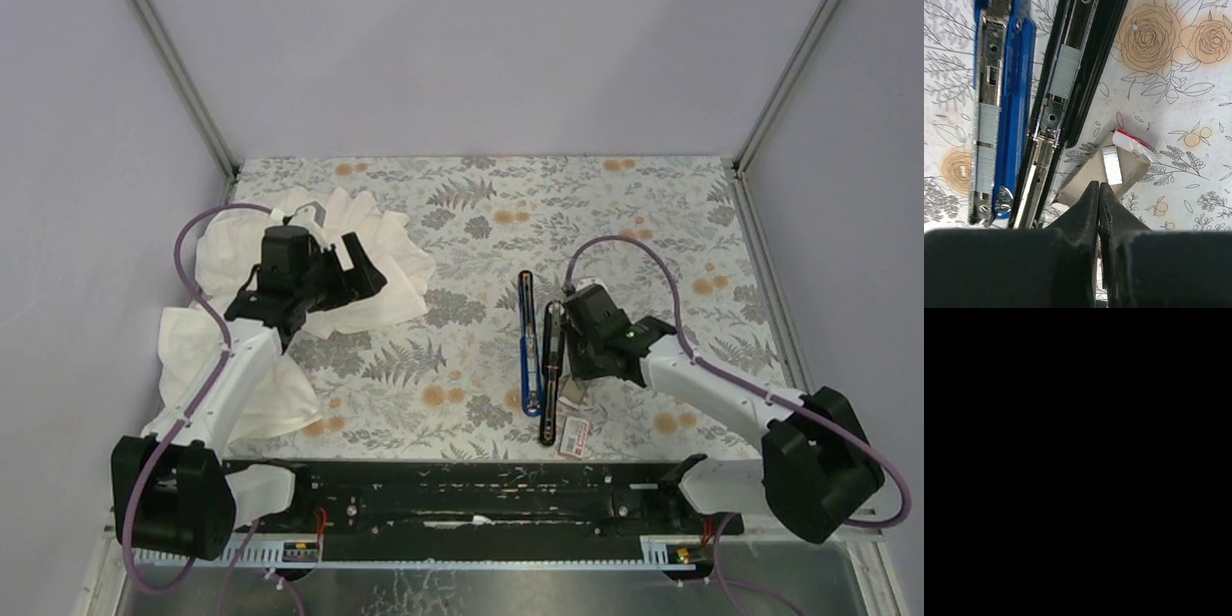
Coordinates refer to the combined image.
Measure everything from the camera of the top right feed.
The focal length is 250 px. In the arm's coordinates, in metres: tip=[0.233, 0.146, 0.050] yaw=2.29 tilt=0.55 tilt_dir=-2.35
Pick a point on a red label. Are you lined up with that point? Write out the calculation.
Red label: at (1132, 143)
Where the gripper would land: (1102, 161)
Gap right in the image ≈ 0.022 m
Gap up in the image ≈ 0.016 m
Image right, in the arm's axes = (cos(yaw), sin(yaw)) = (cos(2.29), sin(2.29)) = (-0.659, 0.752)
Image up, in the arm's axes = (-sin(yaw), cos(yaw)) = (-0.752, -0.659)
Move = gap right · image right + gap up · image up = 0.022 · (-0.659, 0.752) + 0.016 · (-0.752, -0.659) = (-0.027, 0.006) m
New position = tip + move = (0.233, 0.146) + (-0.027, 0.006) = (0.206, 0.152) m
Length of the move = √((-0.027)² + 0.006²) = 0.028 m
Lined up (within 0.02 m)? 0.028 ≥ 0.02, so no
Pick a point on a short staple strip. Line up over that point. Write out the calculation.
Short staple strip: at (1111, 164)
Where the gripper would land: (1102, 161)
Gap right in the image ≈ 0.007 m
Gap up in the image ≈ -0.002 m
Image right, in the arm's axes = (cos(yaw), sin(yaw)) = (cos(2.29), sin(2.29)) = (-0.659, 0.752)
Image up, in the arm's axes = (-sin(yaw), cos(yaw)) = (-0.752, -0.659)
Move = gap right · image right + gap up · image up = 0.007 · (-0.659, 0.752) + (-0.002) · (-0.752, -0.659) = (-0.003, 0.007) m
New position = tip + move = (0.233, 0.146) + (-0.003, 0.007) = (0.230, 0.153) m
Length of the move = √((-0.003)² + 0.007²) = 0.008 m
Lined up to begin with (within 0.02 m)? 0.008 < 0.02, so yes
